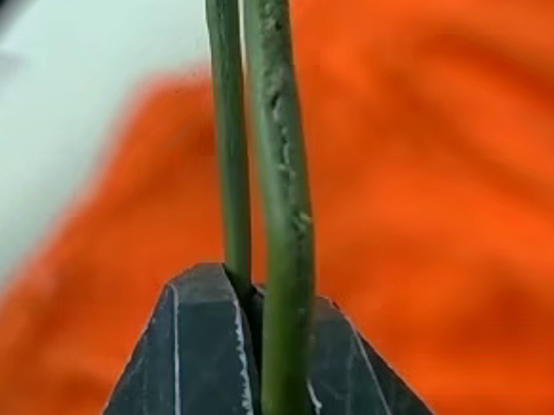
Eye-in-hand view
Is it more than 0.03 metres from the camera to the point at (187, 328)? True or false?

True

Is it more than 0.096 metres from the camera to the point at (501, 345)? True or false?

True

Is it more than 0.06 metres from the camera to the point at (242, 286)? True or false?

True

Is it more than 0.2 metres from the camera to the point at (433, 134)? True or false?

True

Is it more than 0.04 metres from the camera to the point at (328, 385)? True or false?

True

Is it more than 0.9 metres from the camera to the point at (185, 139)? True or false?

False

Checking: how far is the point at (374, 82) from my camera right now? Roughly is fine.

0.31 metres

Can you estimate how far the point at (187, 328) is from the point at (501, 345)? Roughly is fine.

0.17 metres

